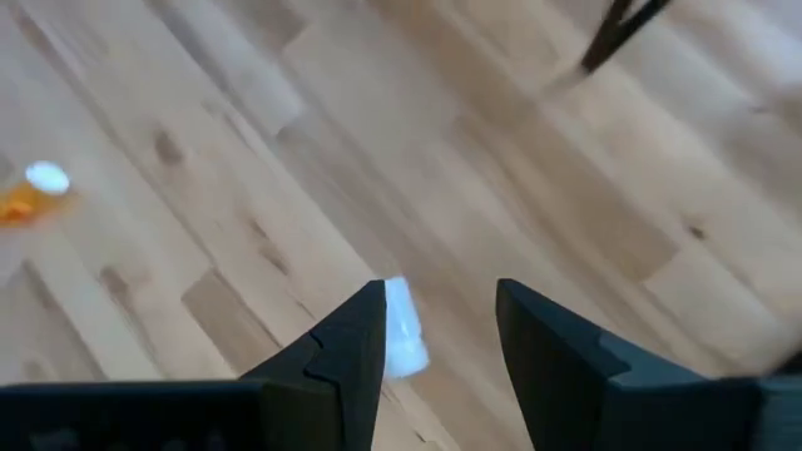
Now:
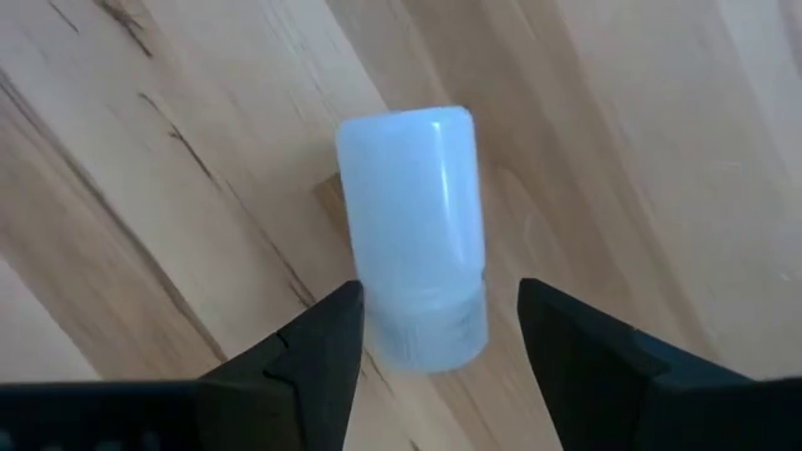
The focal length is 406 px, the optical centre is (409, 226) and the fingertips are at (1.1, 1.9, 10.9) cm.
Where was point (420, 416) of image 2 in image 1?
[417, 416]
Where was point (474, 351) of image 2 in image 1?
[426, 359]
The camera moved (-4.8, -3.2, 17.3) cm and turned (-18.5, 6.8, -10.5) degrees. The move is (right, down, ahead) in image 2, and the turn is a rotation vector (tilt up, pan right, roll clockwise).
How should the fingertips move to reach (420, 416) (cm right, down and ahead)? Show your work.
Same point in image 1: (417, 416)
Lens distortion: small
With the camera's turn undone = (417, 416) rotated by (18.5, -6.8, 10.5) degrees = (349, 269)
Shift in y = 269 - 416 = -147 px
Pixels from centre = 269 - 226 = 43 px
Depth = (focal length * move down - pixels from centre * move ahead) / shift = (406 * (-3.2) - 43 * 17.3) / (-147) = (-1299.2 - 743.9) / (-147) = -2043.1 / (-147) = 13.9 cm
Right of the camera = (x - centre x) * depth / focal length = (420 - 409) * 13.9 / 406 = 0.4 cm
Down from the camera = (y - centre y) * depth / focal length = (416 - 226) * 13.9 / 406 = 6.5 cm
From the fingertips = (right, down, depth) - fingertips = (0.4, 6.5, 13.9) - (1.1, 1.9, 10.9) = (-0.7, 4.6, 3.0) cm
Is that point where the fingertips would close? no
